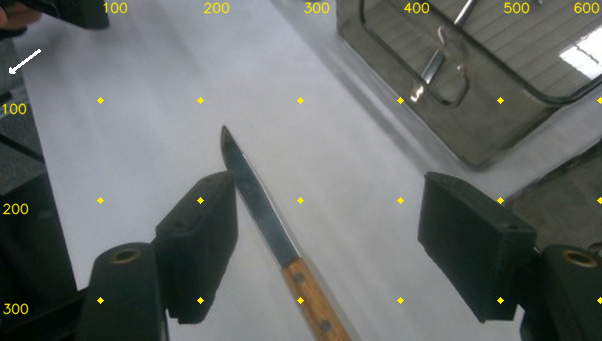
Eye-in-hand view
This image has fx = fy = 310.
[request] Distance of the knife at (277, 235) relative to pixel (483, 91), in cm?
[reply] Approximately 13.1 centimetres
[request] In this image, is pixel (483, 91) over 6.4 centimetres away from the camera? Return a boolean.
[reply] True
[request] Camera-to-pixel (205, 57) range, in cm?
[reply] Approximately 24.6 centimetres
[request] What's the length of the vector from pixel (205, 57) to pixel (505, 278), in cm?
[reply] Approximately 24.4 centimetres
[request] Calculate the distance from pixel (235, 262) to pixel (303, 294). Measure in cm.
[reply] Approximately 4.7 centimetres
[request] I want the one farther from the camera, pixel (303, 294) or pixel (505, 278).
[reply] Pixel (303, 294)
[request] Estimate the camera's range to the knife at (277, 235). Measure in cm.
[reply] Approximately 18.4 centimetres
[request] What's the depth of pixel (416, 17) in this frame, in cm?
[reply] Approximately 15.0 centimetres
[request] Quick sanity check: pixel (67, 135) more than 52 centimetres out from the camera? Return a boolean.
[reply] False
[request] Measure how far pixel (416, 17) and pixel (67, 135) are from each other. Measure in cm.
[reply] Approximately 25.2 centimetres
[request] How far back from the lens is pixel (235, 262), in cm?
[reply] Approximately 18.5 centimetres
